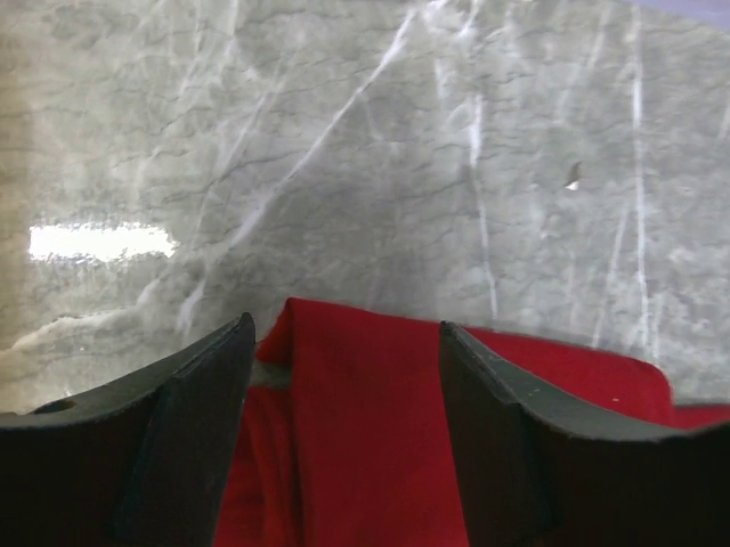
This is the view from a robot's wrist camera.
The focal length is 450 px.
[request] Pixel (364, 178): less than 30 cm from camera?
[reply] Yes.
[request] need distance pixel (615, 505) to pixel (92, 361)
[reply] Approximately 16.9 cm.
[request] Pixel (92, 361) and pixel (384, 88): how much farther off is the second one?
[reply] Approximately 2.6 cm.
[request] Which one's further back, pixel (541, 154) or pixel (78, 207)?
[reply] Pixel (541, 154).
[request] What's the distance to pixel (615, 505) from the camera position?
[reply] Approximately 5.1 cm.
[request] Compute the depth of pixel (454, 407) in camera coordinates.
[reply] Approximately 12.6 cm.
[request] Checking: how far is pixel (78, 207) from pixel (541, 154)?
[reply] Approximately 19.9 cm.
